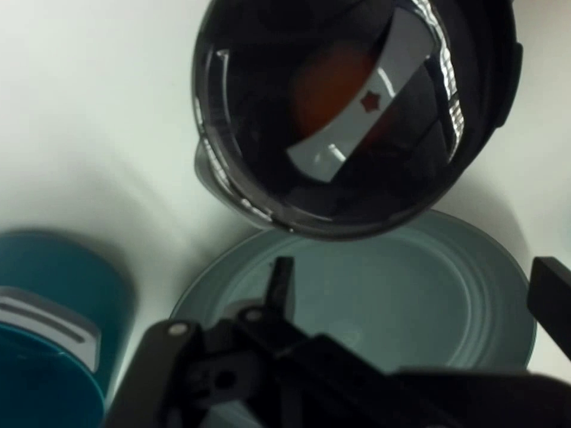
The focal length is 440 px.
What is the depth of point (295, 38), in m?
0.16
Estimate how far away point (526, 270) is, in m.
0.33
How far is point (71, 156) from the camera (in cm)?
24.7
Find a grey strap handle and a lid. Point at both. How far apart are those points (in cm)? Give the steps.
Grey strap handle: pixel (320, 153), depth ≈ 16.6 cm
Lid: pixel (351, 101), depth ≈ 16.1 cm
Offset across the image ≈ 2.2 cm
Depth offset = 16.6 − 16.1 = 0.5 cm
Distance = √(offset across the image² + depth offset²) = √(2.2² + 0.5²) = 2.3 cm
